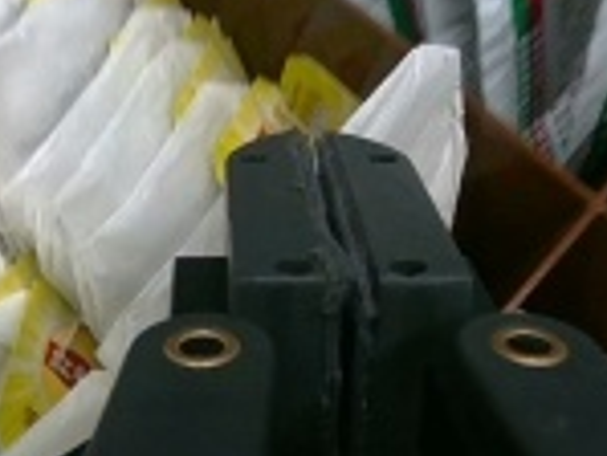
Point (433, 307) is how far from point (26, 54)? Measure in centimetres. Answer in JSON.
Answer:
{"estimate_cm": 9.1}
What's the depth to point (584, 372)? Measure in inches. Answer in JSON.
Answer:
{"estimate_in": 2.9}
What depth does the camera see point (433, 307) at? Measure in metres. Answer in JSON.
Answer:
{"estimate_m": 0.087}
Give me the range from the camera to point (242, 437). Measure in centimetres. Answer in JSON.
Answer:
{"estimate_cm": 6.6}
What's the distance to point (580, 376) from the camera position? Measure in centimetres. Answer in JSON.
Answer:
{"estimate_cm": 7.3}
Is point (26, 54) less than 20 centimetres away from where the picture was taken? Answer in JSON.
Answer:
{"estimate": true}
